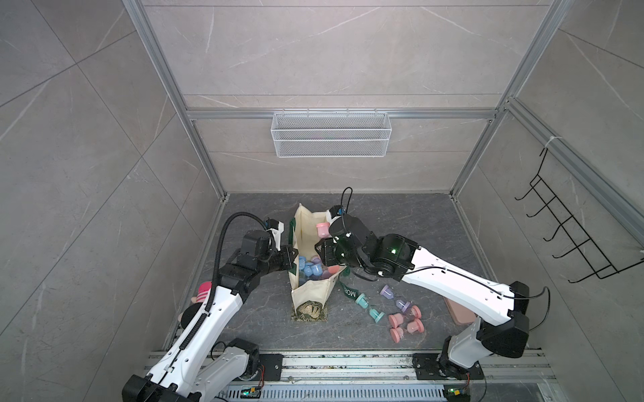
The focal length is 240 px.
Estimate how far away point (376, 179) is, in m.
1.230
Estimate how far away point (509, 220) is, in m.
0.923
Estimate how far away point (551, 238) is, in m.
0.726
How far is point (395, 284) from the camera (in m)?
0.912
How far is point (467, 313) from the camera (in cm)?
83.9
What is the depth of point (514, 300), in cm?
42.0
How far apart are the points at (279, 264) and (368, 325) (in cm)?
40.1
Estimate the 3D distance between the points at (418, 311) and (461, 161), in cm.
72.5
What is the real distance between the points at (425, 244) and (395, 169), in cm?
37.6
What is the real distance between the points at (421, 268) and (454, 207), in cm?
90.1
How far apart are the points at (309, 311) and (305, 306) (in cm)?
2.5
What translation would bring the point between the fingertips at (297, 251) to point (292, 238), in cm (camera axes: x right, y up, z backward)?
-2.3, 3.7, -4.6
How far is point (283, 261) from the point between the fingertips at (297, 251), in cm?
10.4
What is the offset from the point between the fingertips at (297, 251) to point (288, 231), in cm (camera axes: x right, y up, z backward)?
-4.1, 6.0, -7.6
